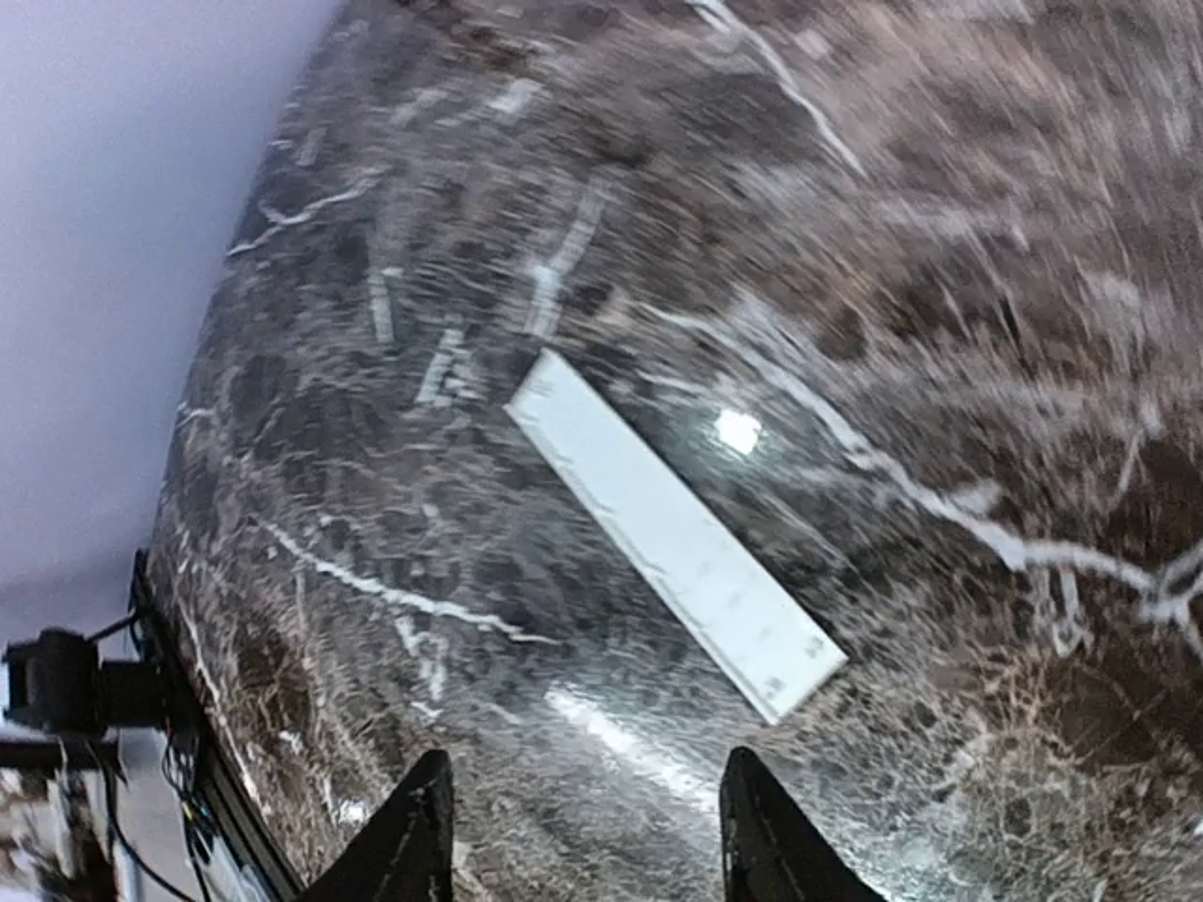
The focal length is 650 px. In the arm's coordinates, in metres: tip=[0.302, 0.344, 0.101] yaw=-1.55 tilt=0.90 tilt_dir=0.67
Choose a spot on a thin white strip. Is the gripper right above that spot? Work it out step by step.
Thin white strip: at (775, 653)
Going straight down, the gripper lands at: (787, 698)
Error right in the picture ≈ -0.004 m
Error up in the picture ≈ 0.013 m
Picture right, in the arm's axes = (cos(yaw), sin(yaw)) = (cos(-1.55), sin(-1.55)) = (0.021, -1.000)
Picture up, in the arm's axes = (-sin(yaw), cos(yaw)) = (1.000, 0.021)
Move = error right × picture right + error up × picture up = -0.004 × (0.021, -1.000) + 0.013 × (1.000, 0.021) = (0.013, 0.004) m
New position = tip + move = (0.302, 0.344) + (0.013, 0.004) = (0.315, 0.348) m
Length of the move = √(0.013² + 0.004²) = 0.014 m
Lined up (within 0.02 m)? 0.014 < 0.02, so yes
